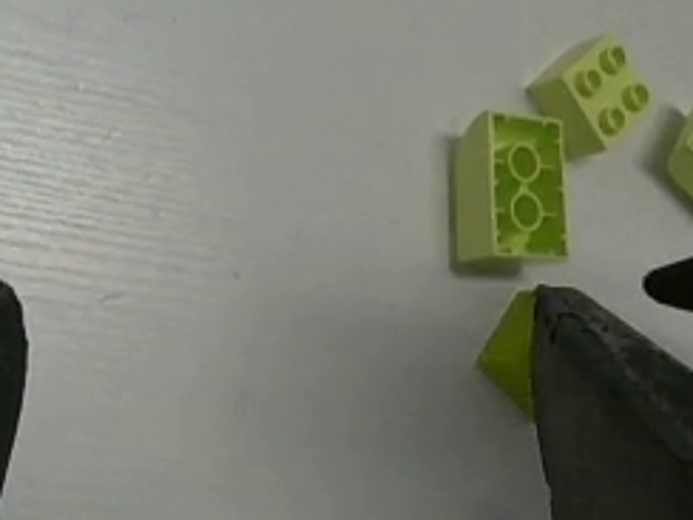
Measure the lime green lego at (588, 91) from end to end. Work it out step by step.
Actual size ≈ 3.4 cm
Edges: (565, 54), (618, 138)
Size in pixels = √((618 − 565)² + (138 − 54)²) = 99 px
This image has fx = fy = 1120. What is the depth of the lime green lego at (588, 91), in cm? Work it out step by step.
Depth = focal length × actual size ÷ size in pixels = 1120 × 3.4 ÷ 99 = 38.5 cm
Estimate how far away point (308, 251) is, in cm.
34.3
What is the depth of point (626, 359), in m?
0.112
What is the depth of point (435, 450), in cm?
35.5
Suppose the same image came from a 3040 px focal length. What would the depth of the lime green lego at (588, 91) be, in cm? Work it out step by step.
Depth = focal length × actual size ÷ size in pixels = 3040 × 3.4 ÷ 99 = 104.4 cm
